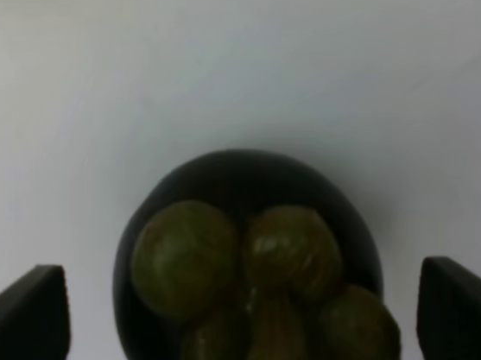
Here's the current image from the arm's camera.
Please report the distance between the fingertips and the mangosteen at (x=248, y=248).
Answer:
Approximately 2.0cm.
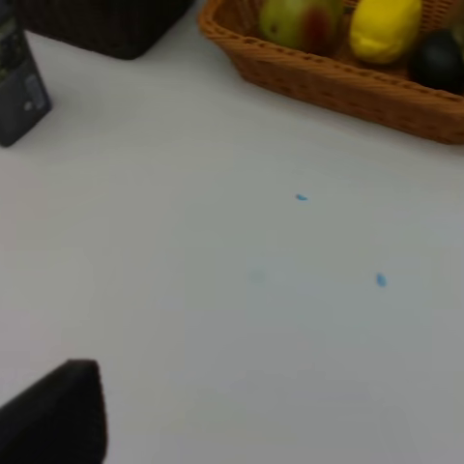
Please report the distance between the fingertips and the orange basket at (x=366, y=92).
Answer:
Approximately 40.9cm.
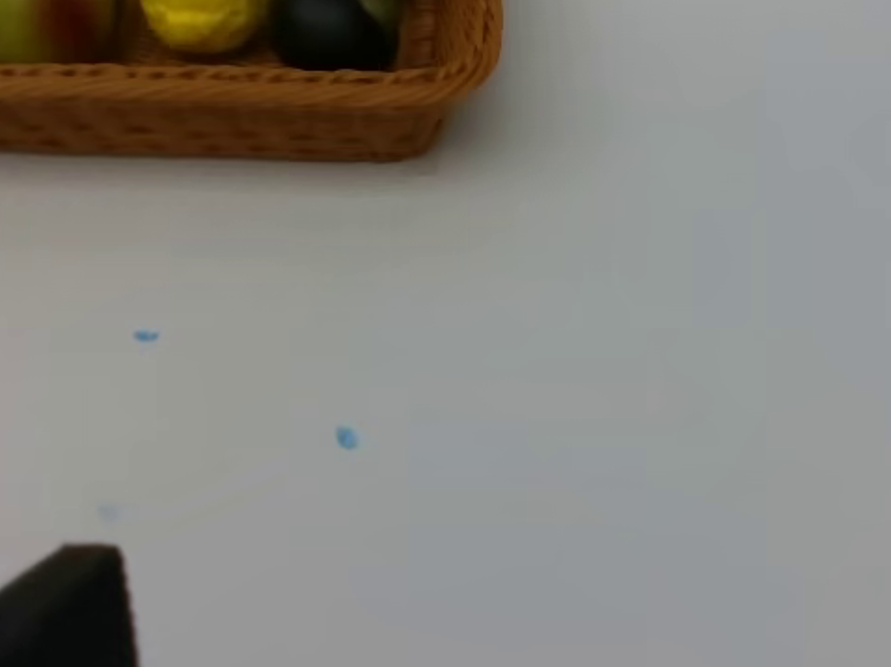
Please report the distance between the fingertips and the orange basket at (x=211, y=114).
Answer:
Approximately 43.1cm.
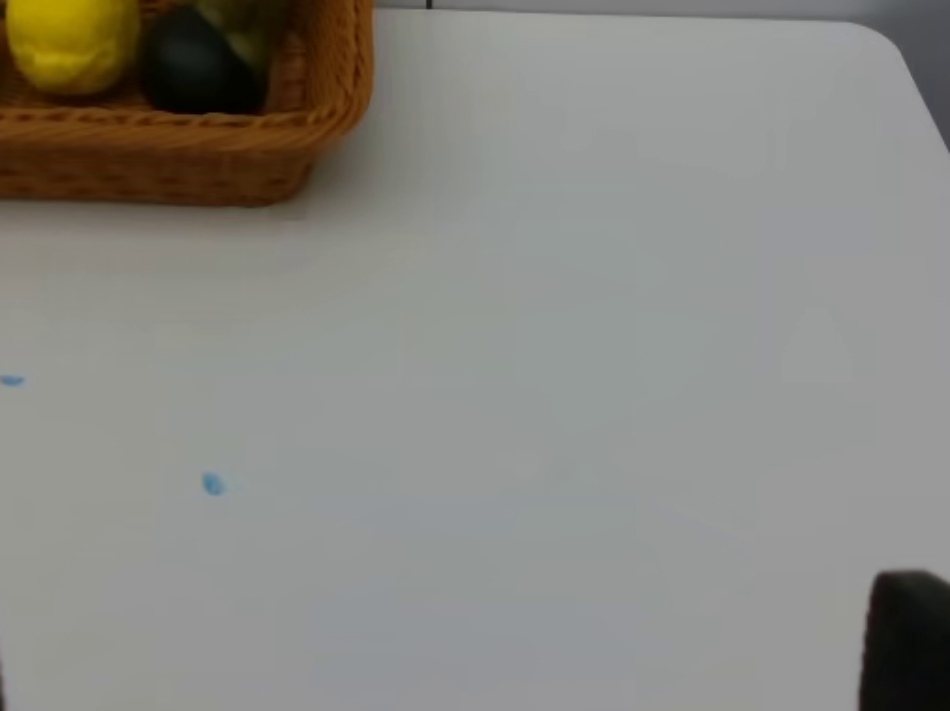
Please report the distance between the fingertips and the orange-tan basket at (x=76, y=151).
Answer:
Approximately 42.7cm.
